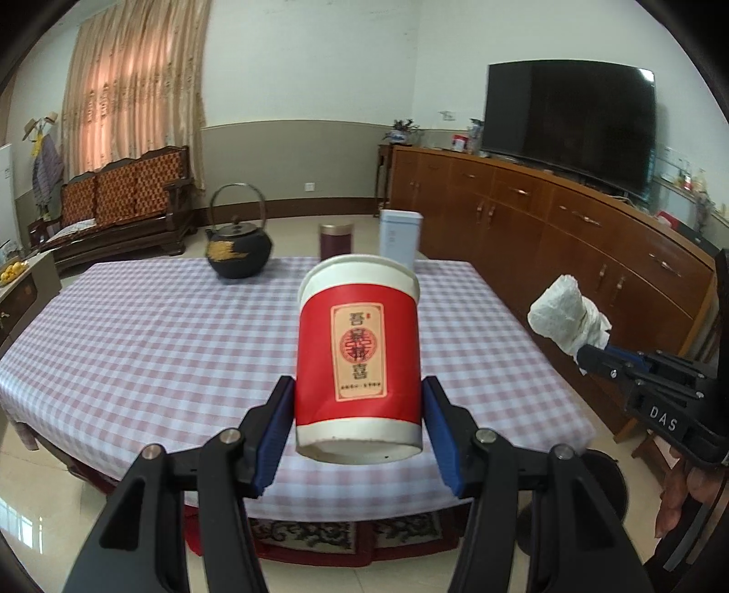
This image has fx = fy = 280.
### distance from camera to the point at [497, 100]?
1.220 m

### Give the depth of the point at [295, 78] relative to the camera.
1.851 m

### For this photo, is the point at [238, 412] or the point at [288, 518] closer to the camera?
the point at [288, 518]

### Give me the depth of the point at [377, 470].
0.231 m

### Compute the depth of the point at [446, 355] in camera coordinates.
0.376 m

